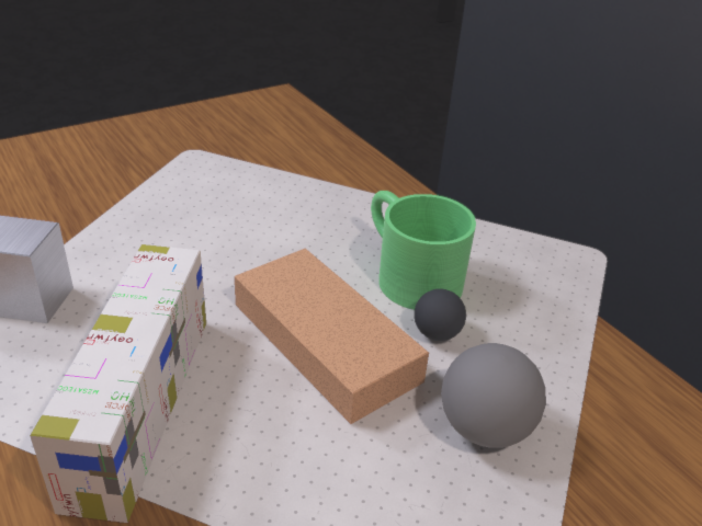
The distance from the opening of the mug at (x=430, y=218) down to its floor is 6.2 cm.
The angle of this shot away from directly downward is 53 degrees.
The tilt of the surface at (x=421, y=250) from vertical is 0 degrees.
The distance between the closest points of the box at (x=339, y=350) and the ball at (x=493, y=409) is 2.2 cm.
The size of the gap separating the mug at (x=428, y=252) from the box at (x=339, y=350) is 4.0 cm.
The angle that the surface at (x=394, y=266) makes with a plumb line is 0 degrees.
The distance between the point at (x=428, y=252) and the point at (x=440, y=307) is 4.4 cm.
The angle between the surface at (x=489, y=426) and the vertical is 9 degrees.
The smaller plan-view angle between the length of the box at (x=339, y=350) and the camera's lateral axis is 52 degrees.
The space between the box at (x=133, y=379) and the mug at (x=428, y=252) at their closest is 14.6 cm.
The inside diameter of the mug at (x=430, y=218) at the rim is 6.6 cm.
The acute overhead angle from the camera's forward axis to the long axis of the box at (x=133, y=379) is 3 degrees.
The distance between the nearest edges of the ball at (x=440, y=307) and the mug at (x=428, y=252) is 0.7 cm.
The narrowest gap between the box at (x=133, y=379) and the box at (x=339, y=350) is 2.9 cm.
